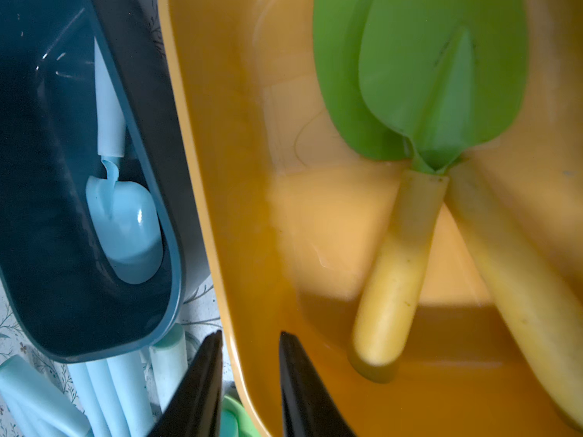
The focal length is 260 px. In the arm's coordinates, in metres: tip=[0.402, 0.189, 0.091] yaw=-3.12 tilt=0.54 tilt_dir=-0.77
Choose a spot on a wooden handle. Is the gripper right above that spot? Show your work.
Wooden handle: at (392, 289)
Where the gripper would land: (301, 276)
Gap right in the image ≈ 0.048 m
Gap up in the image ≈ 0.011 m (measured parallel to the ground, though from here the point appears below the landing spot)
Image right, in the arm's axes = (cos(yaw), sin(yaw)) = (cos(-3.12), sin(-3.12)) = (-1.000, -0.022)
Image up, in the arm's axes = (-sin(yaw), cos(yaw)) = (0.022, -1.000)
Move = gap right × image right + gap up × image up = 0.048 × (-1.000, -0.022) + 0.011 × (0.022, -1.000) = (-0.048, -0.012) m
Target = tip + move = (0.402, 0.189) + (-0.048, -0.012) = (0.354, 0.177) m
Length of the move = √((-0.048)² + (-0.012)²) = 0.049 m
Lined up (within 0.02 m)? 0.049 ≥ 0.02, so no
